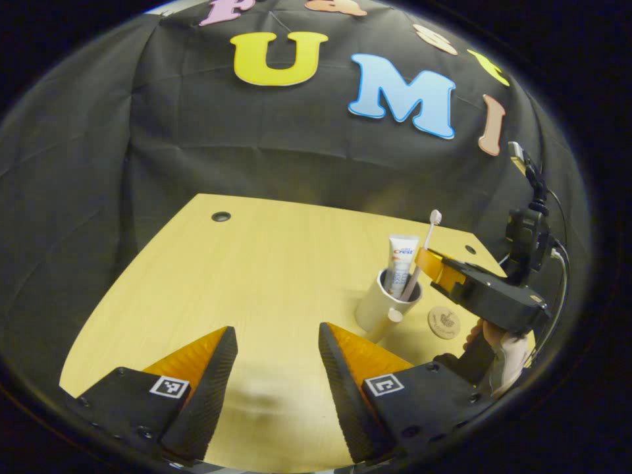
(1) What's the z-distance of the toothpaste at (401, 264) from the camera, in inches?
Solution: About 12 inches from the camera.
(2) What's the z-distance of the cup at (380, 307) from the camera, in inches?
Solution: About 12 inches from the camera.
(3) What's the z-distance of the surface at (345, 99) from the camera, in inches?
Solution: About 20 inches from the camera.
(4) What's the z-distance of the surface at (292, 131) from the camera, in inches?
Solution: About 23 inches from the camera.
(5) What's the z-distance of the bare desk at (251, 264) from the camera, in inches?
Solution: About 17 inches from the camera.
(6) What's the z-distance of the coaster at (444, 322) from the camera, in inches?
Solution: About 15 inches from the camera.
